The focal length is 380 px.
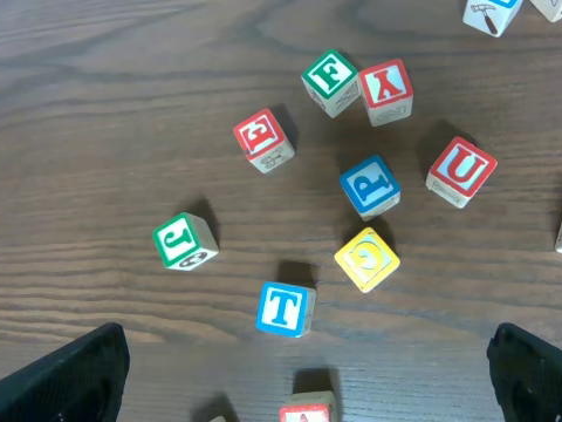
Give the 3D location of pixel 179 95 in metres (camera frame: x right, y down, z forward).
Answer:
(-0.086, -0.098, 0.330)

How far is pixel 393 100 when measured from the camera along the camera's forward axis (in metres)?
0.246

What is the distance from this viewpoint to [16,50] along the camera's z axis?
1.298 ft

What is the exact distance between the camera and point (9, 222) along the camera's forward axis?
353mm

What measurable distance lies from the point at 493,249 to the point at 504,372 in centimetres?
17.9

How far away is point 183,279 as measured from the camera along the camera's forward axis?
11.60 inches

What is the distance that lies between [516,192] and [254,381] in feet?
0.717

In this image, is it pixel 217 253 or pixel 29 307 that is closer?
pixel 217 253

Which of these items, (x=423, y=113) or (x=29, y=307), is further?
(x=29, y=307)

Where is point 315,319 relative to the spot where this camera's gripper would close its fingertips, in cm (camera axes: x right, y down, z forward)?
(1.9, 4.1, 16.6)

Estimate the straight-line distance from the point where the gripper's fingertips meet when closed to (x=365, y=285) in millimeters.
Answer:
141

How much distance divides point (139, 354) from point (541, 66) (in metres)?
0.358

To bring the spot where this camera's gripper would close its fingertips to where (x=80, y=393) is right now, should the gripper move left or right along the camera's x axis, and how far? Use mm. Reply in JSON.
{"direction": "left", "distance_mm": 48}

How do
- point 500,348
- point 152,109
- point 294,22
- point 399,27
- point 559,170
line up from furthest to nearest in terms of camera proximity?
point 152,109 → point 294,22 → point 399,27 → point 559,170 → point 500,348

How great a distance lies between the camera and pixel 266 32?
31.9cm

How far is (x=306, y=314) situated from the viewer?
0.785ft

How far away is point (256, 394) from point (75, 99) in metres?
0.304

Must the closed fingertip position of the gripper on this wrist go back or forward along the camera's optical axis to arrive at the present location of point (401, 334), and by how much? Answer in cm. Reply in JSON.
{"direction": "forward", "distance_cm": 14.9}

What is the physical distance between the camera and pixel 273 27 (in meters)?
0.318

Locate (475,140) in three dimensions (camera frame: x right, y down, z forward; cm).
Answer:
(13.5, -4.9, 25.5)

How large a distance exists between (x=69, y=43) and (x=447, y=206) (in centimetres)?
37.6

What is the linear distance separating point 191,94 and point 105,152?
0.299ft

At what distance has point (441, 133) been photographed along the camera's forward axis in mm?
262

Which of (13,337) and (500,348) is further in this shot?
(13,337)

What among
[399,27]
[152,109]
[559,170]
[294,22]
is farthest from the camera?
[152,109]

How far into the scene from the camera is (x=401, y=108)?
0.255 m

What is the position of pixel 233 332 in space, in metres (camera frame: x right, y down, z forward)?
(-0.034, 0.087, 0.276)
